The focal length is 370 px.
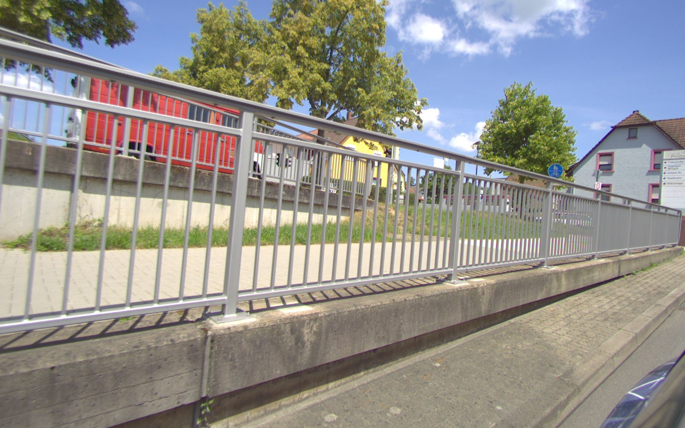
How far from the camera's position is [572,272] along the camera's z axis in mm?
5617

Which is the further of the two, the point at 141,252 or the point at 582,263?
the point at 582,263

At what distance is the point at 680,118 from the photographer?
110 ft

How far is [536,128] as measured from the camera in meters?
21.4

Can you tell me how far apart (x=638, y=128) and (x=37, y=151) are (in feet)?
135

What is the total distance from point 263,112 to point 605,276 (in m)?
7.12

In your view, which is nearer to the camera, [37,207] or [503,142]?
[37,207]

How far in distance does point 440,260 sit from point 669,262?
903 centimetres

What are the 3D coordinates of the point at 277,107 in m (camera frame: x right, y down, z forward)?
(-0.42, -0.65, 2.36)

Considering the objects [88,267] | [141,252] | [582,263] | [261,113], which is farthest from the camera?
[582,263]

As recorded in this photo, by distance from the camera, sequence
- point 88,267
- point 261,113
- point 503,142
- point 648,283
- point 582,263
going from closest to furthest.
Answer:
point 261,113, point 88,267, point 582,263, point 648,283, point 503,142

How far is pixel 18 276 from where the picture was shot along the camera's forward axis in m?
3.18

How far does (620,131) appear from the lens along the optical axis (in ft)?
109

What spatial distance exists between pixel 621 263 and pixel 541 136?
1434cm

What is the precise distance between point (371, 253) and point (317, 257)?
1.25m

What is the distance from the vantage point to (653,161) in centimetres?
3143

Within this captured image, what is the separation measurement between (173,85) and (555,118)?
2396 centimetres

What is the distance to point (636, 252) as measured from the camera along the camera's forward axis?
8905 millimetres

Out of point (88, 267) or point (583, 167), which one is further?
point (583, 167)

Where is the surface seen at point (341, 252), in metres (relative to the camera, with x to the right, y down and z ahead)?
(-0.01, 0.61, 6.05)

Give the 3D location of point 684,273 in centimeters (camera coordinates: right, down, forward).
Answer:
(773, 130, 842)

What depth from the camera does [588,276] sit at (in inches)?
242

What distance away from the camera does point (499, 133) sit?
22662 millimetres
